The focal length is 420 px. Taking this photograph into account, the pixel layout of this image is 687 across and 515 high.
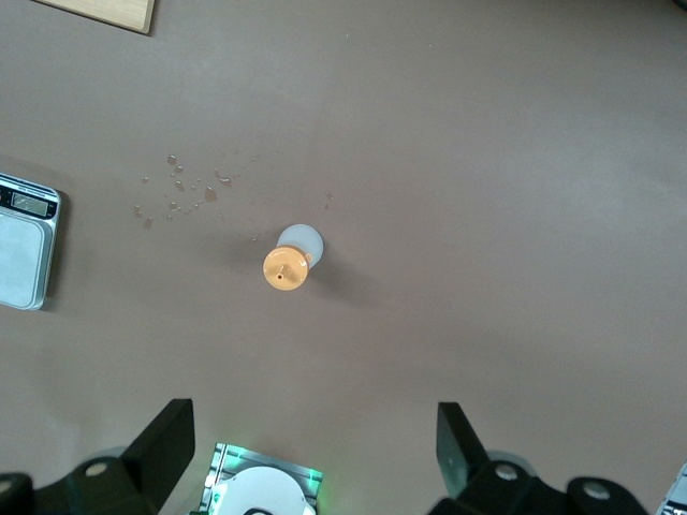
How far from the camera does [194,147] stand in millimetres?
628

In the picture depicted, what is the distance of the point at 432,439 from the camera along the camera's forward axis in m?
0.71

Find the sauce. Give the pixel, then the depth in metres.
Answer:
(290, 261), 0.490 metres

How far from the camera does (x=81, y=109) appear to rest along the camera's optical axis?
623 mm

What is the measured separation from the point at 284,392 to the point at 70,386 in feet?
1.23

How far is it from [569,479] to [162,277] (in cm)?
77.0

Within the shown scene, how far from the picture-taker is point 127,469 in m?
0.11

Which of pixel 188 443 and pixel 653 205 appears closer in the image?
pixel 188 443

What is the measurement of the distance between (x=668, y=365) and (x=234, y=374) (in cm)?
71.1

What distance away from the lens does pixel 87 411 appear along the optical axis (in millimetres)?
722

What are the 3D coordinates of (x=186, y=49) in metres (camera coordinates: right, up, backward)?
(-0.233, 0.306, -0.601)

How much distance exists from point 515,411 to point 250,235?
0.52 meters

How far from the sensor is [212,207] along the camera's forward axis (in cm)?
64.5

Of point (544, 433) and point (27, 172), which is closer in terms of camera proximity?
point (27, 172)

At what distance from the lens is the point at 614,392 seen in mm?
678

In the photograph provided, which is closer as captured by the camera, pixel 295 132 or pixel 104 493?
pixel 104 493

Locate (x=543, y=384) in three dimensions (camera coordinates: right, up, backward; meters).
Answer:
(0.326, -0.207, -0.681)

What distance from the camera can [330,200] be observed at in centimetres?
63.5
